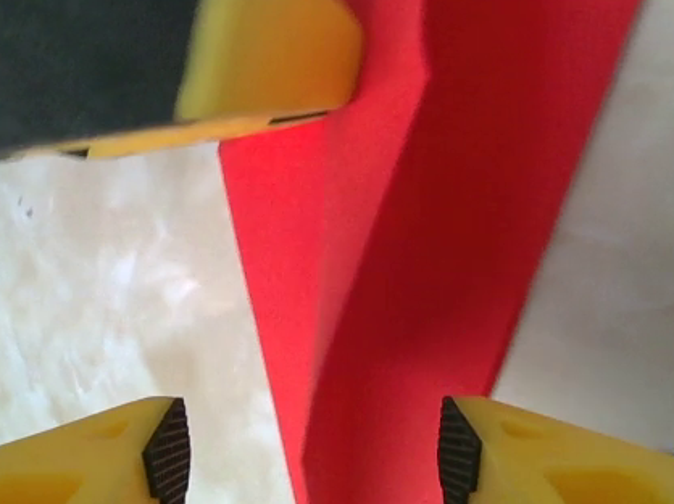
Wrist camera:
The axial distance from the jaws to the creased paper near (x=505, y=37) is 5.7 cm.
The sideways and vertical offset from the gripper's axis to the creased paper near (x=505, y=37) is 3.8 cm right and 4.5 cm up.
